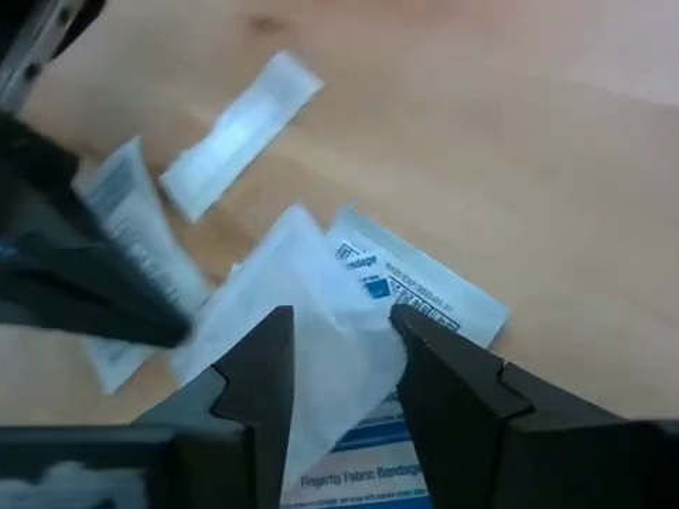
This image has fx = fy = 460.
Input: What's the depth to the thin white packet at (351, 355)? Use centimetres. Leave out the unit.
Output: 11
